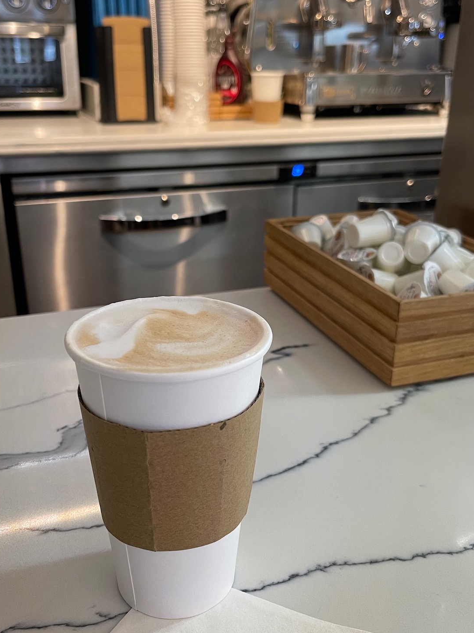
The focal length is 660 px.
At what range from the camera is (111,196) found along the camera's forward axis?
6.12 ft

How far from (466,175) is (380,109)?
59.9 inches

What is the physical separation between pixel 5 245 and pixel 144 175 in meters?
0.43

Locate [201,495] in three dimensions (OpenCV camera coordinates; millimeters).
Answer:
(-21, 107, 394)

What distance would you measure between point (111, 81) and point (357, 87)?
82cm

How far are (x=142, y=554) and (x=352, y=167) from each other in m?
1.84

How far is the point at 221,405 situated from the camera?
381 millimetres

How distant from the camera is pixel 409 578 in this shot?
1.52 ft

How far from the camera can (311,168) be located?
2.05 meters

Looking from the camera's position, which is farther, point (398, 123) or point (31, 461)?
point (398, 123)

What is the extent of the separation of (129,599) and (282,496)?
162mm

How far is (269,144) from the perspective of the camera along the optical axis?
6.42ft

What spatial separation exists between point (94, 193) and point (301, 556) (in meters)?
1.54

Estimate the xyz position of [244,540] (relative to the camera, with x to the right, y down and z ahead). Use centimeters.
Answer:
(1, 17, 50)

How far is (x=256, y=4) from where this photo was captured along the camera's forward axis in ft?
6.81

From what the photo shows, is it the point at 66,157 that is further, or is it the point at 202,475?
the point at 66,157

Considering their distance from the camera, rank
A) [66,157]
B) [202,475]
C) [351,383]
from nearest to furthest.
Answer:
[202,475]
[351,383]
[66,157]

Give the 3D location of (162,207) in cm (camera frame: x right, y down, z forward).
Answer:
(-22, -32, 193)

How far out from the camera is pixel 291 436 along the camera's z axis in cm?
63

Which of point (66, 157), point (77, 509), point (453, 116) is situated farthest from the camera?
point (66, 157)

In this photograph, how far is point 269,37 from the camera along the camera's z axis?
2134 millimetres

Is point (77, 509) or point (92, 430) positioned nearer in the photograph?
point (92, 430)

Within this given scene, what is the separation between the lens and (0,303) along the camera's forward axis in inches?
73.1
